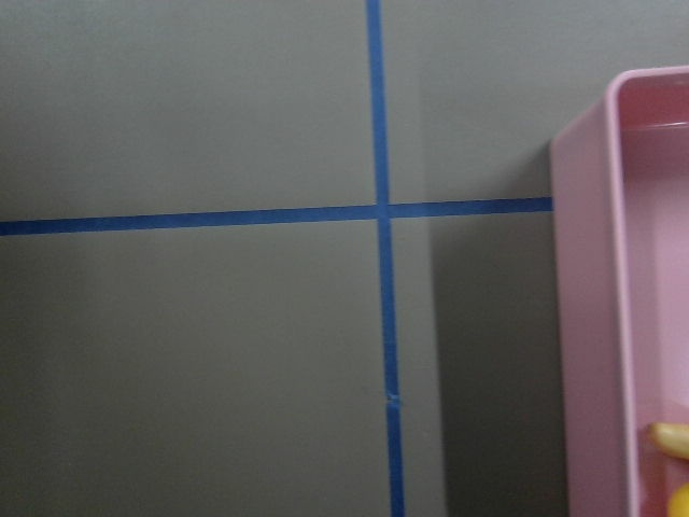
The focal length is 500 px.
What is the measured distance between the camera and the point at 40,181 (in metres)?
0.362

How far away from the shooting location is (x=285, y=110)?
0.355 meters

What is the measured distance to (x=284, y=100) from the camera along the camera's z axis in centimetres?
35.5

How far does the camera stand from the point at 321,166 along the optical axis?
35.6cm

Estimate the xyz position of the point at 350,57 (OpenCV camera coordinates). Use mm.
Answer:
(4, -143, 352)

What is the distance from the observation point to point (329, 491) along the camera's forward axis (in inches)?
14.27

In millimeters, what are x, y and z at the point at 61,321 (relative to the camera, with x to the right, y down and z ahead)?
(-206, 44, 365)

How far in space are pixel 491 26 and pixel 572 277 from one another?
0.182 m

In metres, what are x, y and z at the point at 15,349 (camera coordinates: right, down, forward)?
(-0.242, 0.065, 0.366)

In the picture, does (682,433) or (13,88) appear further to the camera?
(13,88)

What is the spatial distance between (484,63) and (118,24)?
0.857 feet

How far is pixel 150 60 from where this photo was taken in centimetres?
35.7

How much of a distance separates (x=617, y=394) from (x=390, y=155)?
204 millimetres

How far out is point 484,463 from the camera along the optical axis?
1.175 feet

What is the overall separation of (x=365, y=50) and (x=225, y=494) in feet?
1.098

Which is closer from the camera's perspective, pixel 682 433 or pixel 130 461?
pixel 682 433

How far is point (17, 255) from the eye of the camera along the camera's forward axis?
0.364 meters

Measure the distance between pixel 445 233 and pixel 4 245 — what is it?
1.047 feet

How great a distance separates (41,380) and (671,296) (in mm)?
454

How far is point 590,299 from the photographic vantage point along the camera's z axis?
11.49 inches
